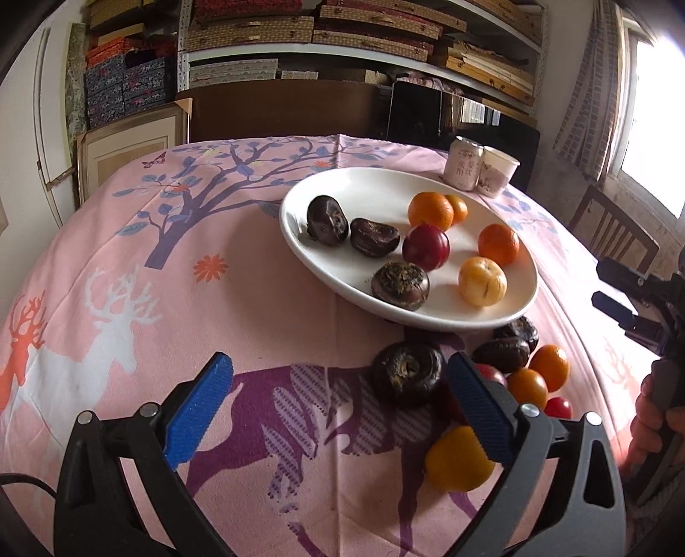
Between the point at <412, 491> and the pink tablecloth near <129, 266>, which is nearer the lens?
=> The pink tablecloth near <129, 266> and the point at <412, 491> differ in depth, and the closer of them is the point at <412, 491>.
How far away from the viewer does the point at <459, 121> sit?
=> The camera's distance to the point at <459, 121> comes out to 98.0 cm.
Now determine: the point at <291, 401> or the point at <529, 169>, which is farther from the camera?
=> Between the point at <291, 401> and the point at <529, 169>, the more distant from the lens is the point at <529, 169>.
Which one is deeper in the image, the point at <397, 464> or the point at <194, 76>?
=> Checking the point at <194, 76> against the point at <397, 464>, the farther from the camera turns out to be the point at <194, 76>.
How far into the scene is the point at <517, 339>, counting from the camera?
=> The depth at the point at <517, 339> is 13.9 cm.
